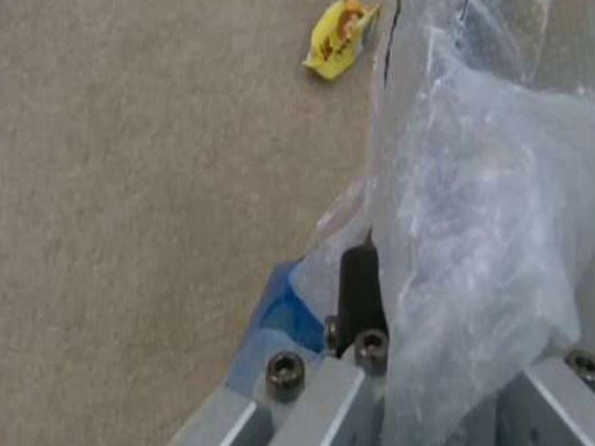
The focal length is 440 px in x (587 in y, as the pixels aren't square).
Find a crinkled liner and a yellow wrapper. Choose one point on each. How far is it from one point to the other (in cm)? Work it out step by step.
Crinkled liner: pixel (488, 214), depth ~ 9.6 cm
Yellow wrapper: pixel (340, 36), depth ~ 47.0 cm
Gap across the image ~ 16.9 cm
Depth gap = 47.0 - 9.6 = 37.4 cm
Straight-line distance = sqrt(gap across the image**2 + depth gap**2) = sqrt(16.9**2 + 37.4**2) = 41.0 cm
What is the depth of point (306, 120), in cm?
44.5
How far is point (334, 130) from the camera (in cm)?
44.8
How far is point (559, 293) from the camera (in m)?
0.09
